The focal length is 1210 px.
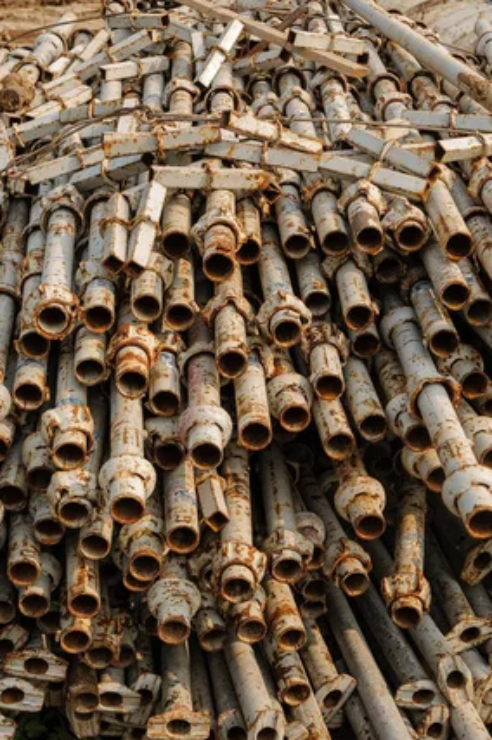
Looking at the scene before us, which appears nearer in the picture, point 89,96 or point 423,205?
point 423,205

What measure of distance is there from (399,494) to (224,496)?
3.23 feet

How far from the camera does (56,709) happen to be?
19.7 ft

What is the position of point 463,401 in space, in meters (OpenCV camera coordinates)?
(1.03, 0.15, 5.70)

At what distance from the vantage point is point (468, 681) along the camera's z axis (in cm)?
541

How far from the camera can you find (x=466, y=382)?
5623mm

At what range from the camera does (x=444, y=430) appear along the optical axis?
526cm

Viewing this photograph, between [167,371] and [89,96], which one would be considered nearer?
[167,371]

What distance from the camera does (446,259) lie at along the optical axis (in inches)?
228

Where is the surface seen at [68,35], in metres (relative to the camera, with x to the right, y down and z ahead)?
(-1.44, -2.71, 9.74)

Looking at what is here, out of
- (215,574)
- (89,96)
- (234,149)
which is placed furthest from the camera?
(89,96)

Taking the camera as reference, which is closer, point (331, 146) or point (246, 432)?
point (246, 432)

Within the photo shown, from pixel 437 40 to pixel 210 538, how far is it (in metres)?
4.63

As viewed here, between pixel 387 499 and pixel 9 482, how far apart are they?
188 cm

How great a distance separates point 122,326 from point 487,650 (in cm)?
227

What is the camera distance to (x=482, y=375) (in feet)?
18.4

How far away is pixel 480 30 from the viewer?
8.57 m

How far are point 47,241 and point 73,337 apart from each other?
0.60 m

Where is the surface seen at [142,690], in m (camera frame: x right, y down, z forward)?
(-0.46, 1.44, 5.46)

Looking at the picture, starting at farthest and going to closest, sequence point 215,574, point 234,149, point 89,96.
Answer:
point 89,96
point 234,149
point 215,574

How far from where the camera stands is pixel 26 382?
5541 mm

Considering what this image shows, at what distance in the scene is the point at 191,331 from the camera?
19.2 feet

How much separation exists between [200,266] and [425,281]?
1.13 m
